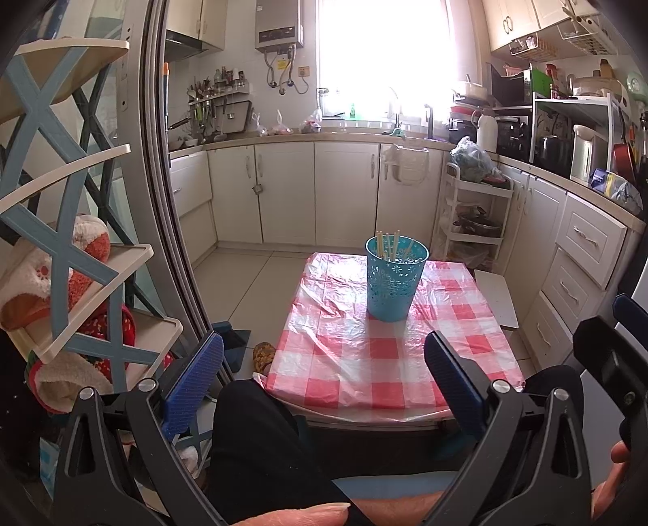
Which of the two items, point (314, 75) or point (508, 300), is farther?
point (314, 75)

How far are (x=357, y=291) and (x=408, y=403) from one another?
0.33 metres

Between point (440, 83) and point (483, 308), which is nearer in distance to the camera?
point (483, 308)

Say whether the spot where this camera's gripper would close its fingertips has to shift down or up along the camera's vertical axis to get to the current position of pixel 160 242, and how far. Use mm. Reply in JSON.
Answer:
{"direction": "up", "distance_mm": 74}

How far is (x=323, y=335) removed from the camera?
0.50 metres

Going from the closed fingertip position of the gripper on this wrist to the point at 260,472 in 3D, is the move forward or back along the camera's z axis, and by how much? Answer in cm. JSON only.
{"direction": "forward", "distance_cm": 9.5}

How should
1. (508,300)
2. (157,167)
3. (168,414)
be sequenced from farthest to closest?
(508,300)
(157,167)
(168,414)

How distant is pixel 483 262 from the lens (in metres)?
1.26

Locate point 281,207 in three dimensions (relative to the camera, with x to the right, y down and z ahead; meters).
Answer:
(-0.254, -0.348, 1.536)

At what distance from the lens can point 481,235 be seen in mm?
1136

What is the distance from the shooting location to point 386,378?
0.40 meters

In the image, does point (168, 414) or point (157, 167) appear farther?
point (157, 167)

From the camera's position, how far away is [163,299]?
0.48 meters

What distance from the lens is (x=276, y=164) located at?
4.577 feet

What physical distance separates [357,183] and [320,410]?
1.26 metres

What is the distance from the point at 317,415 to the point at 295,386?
6.4 cm

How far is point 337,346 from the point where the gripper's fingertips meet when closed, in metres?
0.36

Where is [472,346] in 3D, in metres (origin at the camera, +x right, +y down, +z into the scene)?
(0.319, 0.178, 0.439)

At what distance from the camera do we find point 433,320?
52.3 cm

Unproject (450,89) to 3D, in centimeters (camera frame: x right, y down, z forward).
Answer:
(94.8, -127.4, 131.7)

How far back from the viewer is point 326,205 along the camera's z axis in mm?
1487

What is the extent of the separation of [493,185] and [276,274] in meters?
1.33

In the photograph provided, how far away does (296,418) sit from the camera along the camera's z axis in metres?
0.42

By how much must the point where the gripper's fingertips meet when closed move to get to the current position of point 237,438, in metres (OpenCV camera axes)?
(-0.117, 0.210, 0.137)

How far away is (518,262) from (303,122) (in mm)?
1599

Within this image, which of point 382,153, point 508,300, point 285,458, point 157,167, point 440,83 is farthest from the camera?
point 440,83

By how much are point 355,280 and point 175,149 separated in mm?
1851
